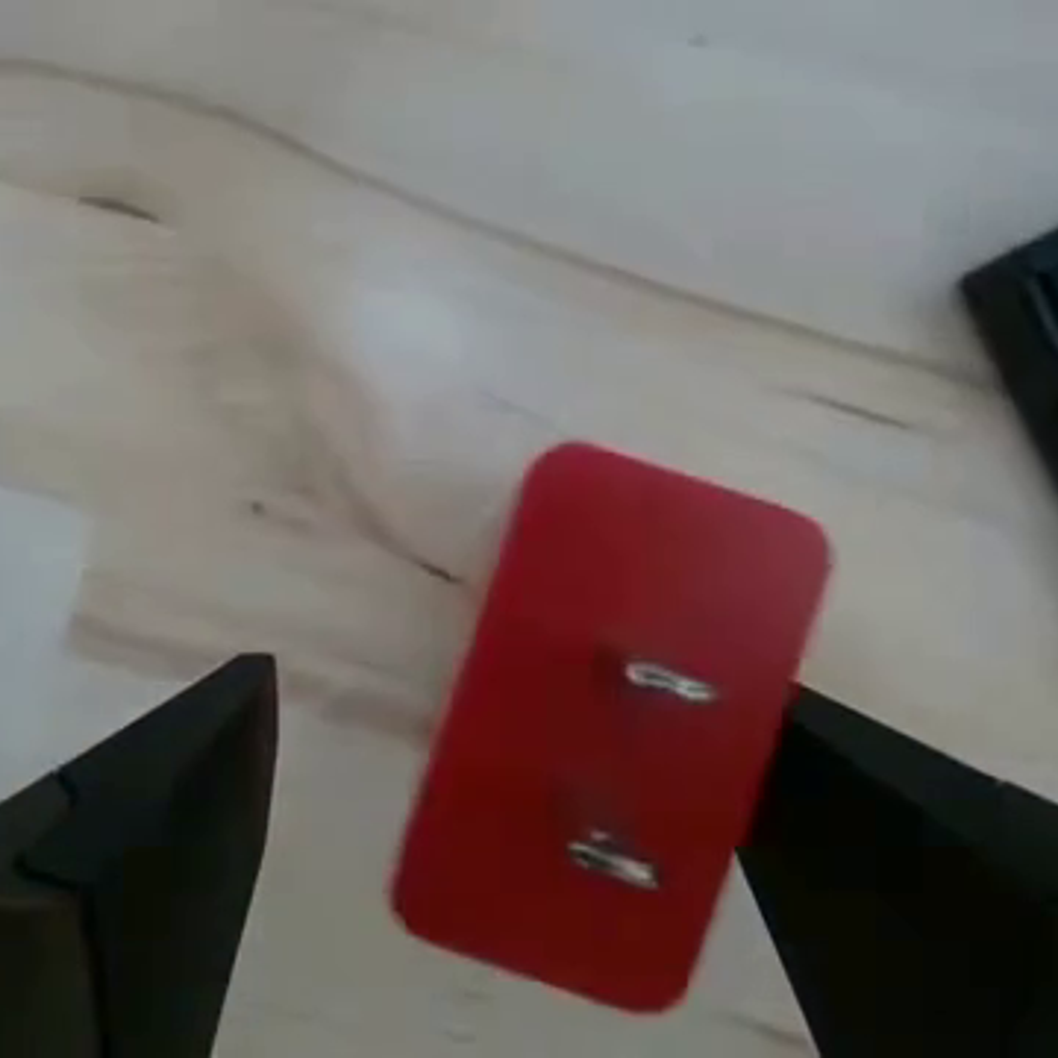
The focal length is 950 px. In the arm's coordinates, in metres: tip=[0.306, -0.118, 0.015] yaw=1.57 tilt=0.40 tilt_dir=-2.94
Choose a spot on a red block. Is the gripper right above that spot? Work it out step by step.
Red block: at (609, 721)
Going straight down, the gripper lands at: (498, 697)
Offset right in the picture ≈ 0.009 m
Offset up in the picture ≈ 0.002 m
Picture right, in the arm's axes = (cos(yaw), sin(yaw)) = (cos(1.57), sin(1.57)) = (0.001, 1.000)
Picture up, in the arm's axes = (-sin(yaw), cos(yaw)) = (-1.000, 0.001)
Move = offset right × picture right + offset up × picture up = 0.009 × (0.001, 1.000) + 0.002 × (-1.000, 0.001) = (-0.002, 0.009) m
Goal = tip + move = (0.306, -0.118) + (-0.002, 0.009) = (0.304, -0.109) m
Distance to move = √((-0.002)² + 0.009²) = 0.009 m
Lined up (within 0.02 m)? 0.009 < 0.02, so yes
